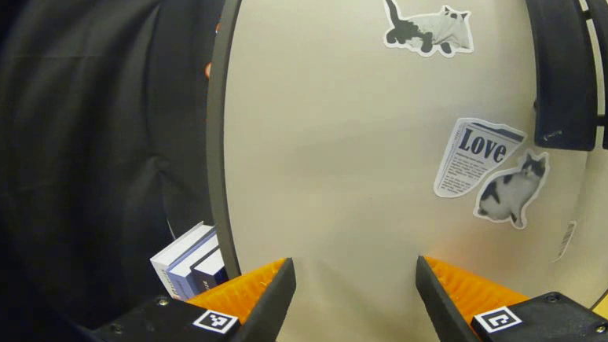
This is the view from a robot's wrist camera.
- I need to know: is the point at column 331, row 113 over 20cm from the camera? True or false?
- false
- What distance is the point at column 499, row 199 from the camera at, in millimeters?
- 121mm
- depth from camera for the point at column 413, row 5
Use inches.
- 4.4in
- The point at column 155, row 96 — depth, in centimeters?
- 77.0cm
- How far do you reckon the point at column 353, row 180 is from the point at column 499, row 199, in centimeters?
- 9.5cm
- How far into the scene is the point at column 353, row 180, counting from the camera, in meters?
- 0.150m
